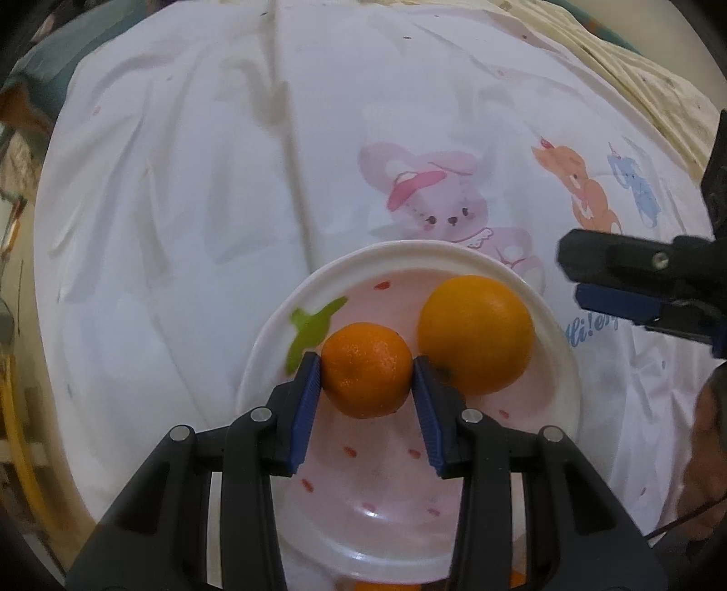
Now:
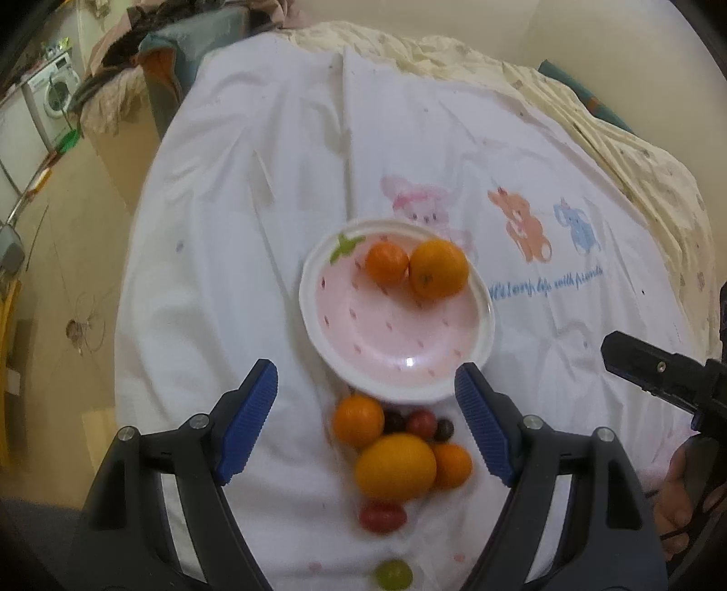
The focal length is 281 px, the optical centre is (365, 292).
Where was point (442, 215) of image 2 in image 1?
[476, 205]
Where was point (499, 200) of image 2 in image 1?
[548, 159]
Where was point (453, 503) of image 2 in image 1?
out of view
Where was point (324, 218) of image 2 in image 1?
[262, 269]
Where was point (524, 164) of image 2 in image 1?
[557, 100]
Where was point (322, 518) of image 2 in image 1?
out of view
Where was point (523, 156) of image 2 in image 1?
[551, 89]
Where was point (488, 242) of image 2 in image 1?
[554, 242]
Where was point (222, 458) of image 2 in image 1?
on the gripper
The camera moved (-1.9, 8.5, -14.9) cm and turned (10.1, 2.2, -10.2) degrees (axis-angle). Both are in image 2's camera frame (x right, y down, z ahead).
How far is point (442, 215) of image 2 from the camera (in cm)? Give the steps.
In image 1: (476, 205)
Lens distortion: too large to triangulate
Estimated depth ≈ 34.4 cm
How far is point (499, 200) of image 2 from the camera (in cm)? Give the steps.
In image 1: (548, 159)
Lens distortion: too large to triangulate
Estimated depth ≈ 38.1 cm
